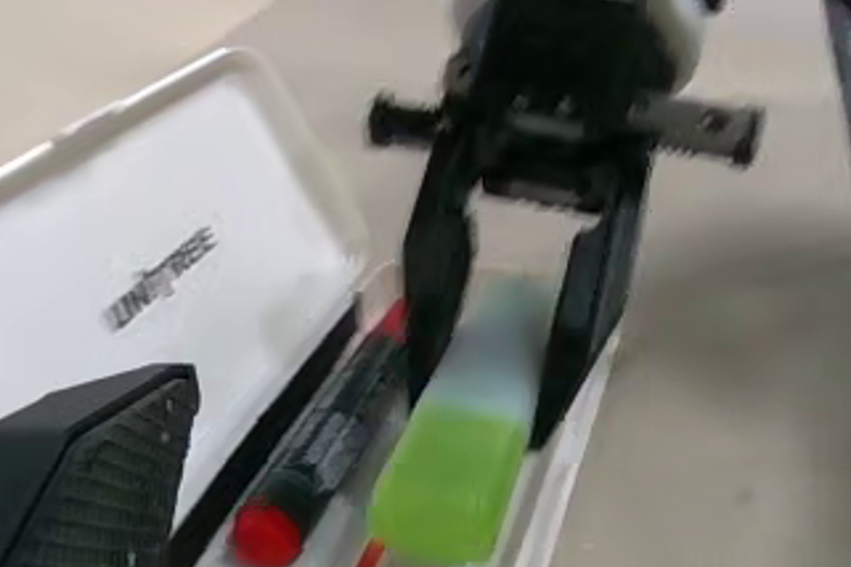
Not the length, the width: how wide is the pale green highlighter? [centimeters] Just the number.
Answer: 2.7
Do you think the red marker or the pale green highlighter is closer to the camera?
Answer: pale green highlighter
